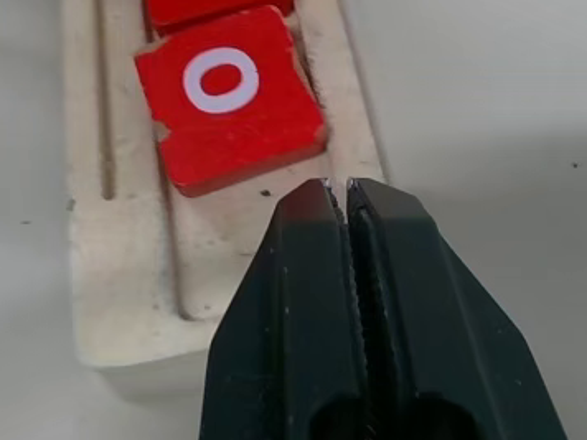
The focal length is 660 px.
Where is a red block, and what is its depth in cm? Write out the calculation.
Position in the image: (234, 109)
Edges: (157, 124), (301, 73)
Size in pixels = √((301 − 157)² + (124 − 73)²) = 153 px
Actual size ≈ 2.9 cm
Depth = focal length × actual size ÷ size in pixels = 660 × 2.9 ÷ 153 = 12.5 cm
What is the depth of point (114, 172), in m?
0.130
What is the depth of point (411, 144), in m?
0.133
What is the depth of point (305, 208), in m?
0.084
